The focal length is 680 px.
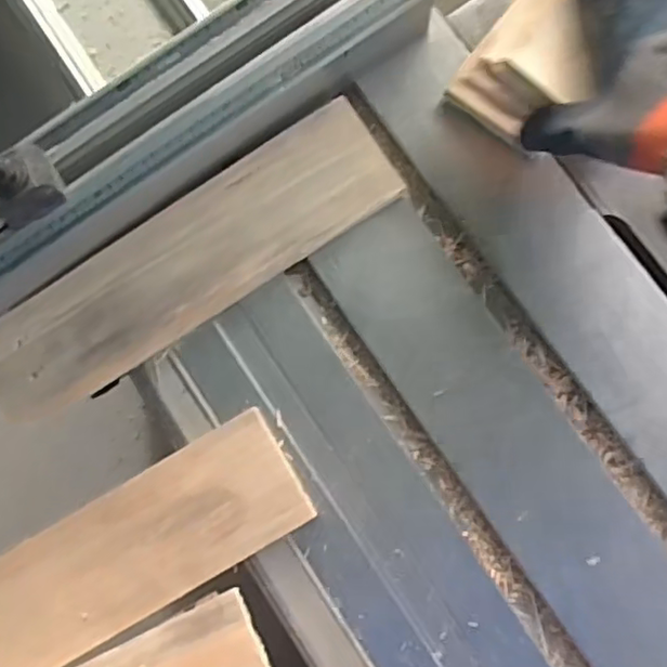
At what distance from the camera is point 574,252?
508mm

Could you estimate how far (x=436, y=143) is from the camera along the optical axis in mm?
532

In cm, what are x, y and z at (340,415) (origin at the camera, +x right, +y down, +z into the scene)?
(0.4, 6.0, 49.8)

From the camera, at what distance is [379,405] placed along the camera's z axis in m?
0.505

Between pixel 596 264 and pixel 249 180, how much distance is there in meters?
0.259

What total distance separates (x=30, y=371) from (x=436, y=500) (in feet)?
1.035

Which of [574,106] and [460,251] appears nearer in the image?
[574,106]

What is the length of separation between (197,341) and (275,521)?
5.65 inches

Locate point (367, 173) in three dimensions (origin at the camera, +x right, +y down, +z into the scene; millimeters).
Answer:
(24, -119, 512)

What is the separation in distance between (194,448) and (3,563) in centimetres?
16.0

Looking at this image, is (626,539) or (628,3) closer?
(628,3)

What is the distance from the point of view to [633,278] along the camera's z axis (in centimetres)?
50.6

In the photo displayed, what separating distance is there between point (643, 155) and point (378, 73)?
0.226 m

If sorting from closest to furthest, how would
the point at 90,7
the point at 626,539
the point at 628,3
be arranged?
the point at 628,3, the point at 626,539, the point at 90,7

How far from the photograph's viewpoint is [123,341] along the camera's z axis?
1.646 feet

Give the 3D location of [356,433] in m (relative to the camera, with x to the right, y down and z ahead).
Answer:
(0.016, 0.073, 0.496)

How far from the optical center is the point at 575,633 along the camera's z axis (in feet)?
1.575

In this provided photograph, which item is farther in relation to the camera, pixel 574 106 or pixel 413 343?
pixel 413 343

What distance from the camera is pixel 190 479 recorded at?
0.486m

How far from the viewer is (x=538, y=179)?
0.515m

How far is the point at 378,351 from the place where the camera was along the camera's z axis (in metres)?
0.506

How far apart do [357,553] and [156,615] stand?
149 mm

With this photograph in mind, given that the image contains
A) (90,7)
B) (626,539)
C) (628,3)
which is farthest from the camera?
(90,7)
